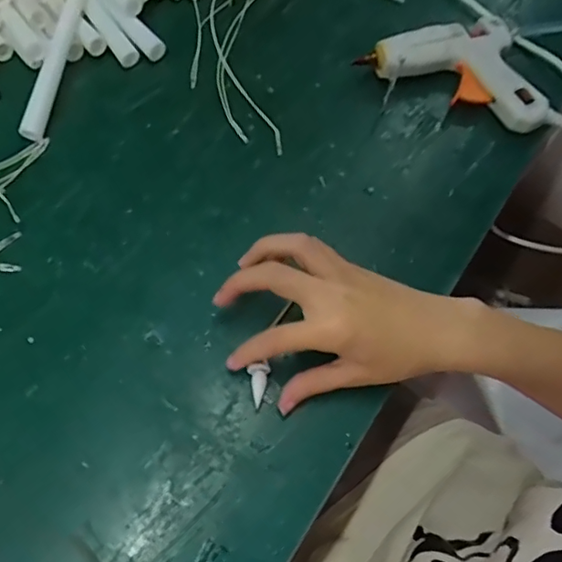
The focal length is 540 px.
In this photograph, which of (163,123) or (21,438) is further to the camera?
(163,123)

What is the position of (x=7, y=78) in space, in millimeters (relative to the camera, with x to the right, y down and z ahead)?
(-226, -168, 437)

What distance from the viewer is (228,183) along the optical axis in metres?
0.41

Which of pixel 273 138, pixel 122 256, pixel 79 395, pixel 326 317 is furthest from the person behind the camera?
pixel 273 138

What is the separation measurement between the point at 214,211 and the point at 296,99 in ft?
0.39

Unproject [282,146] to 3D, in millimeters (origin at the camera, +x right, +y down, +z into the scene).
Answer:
(1, -104, 420)

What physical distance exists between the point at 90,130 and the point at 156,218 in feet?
0.30

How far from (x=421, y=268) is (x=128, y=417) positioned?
22.8cm

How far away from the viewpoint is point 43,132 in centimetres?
40.9

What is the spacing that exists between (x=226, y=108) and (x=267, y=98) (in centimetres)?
3.6

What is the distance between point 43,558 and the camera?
11.96 inches

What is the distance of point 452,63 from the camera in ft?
1.43

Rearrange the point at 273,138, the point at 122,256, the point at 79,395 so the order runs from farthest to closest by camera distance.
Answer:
the point at 273,138 > the point at 122,256 > the point at 79,395

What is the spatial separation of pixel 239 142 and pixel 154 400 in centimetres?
21.0

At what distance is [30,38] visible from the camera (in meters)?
0.44

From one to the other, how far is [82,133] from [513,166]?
1.119ft

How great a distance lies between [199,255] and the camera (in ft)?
1.26

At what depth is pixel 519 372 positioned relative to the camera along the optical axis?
34.3cm

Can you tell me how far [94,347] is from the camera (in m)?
0.35

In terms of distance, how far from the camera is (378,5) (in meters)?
0.48

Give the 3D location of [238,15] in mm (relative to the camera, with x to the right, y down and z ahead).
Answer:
(-36, -220, 451)

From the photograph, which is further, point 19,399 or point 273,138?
point 273,138

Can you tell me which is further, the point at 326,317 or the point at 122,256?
the point at 122,256
